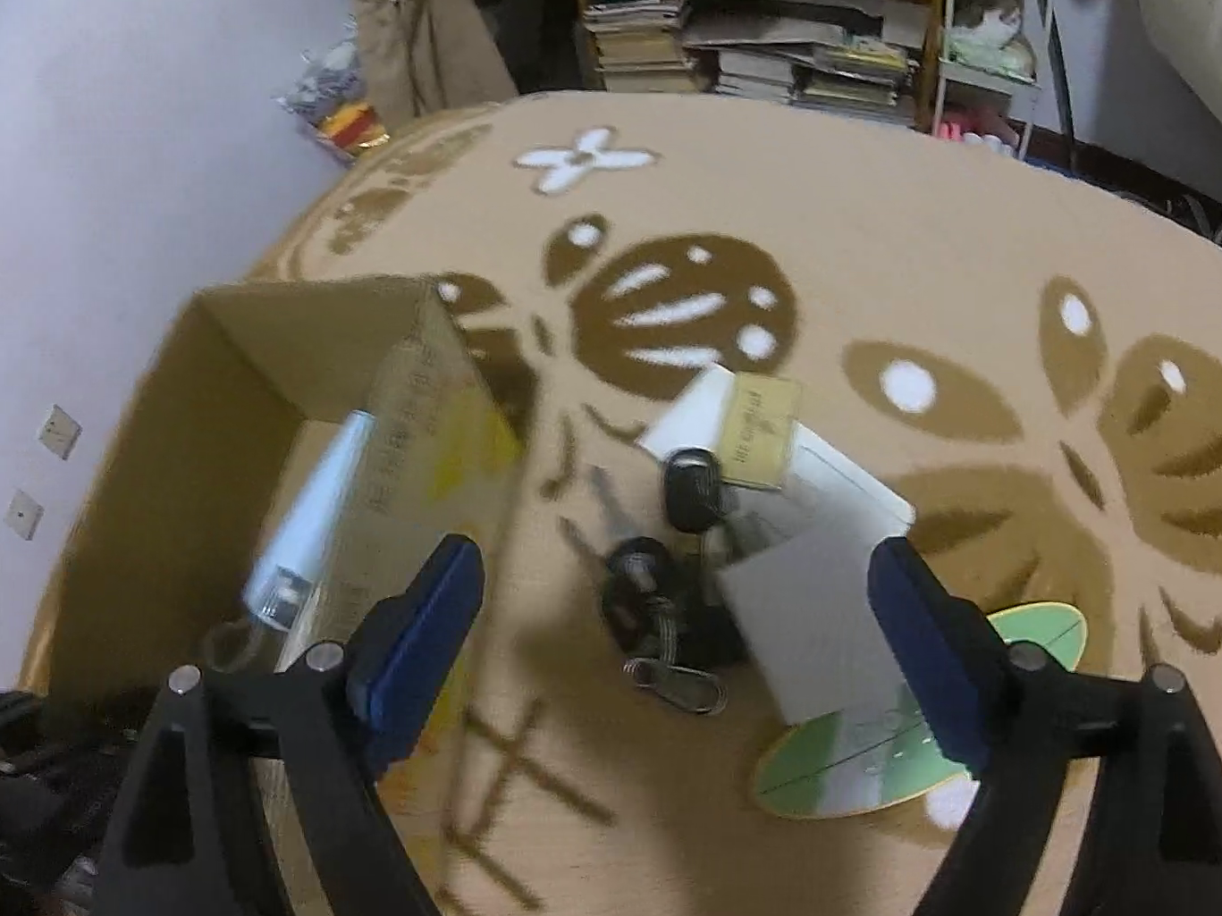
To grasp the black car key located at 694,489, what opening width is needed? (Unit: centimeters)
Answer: Maybe 2.4 centimeters.
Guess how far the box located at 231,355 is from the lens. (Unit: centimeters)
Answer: Roughly 19.7 centimeters.
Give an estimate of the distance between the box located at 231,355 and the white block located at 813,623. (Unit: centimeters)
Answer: That's roughly 27.0 centimeters.
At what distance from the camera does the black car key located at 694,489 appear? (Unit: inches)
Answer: Depth: 7.8 inches.
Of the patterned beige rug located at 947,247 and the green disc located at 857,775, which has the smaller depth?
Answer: Closer: the green disc
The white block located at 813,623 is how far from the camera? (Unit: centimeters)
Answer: 16.2 centimeters.
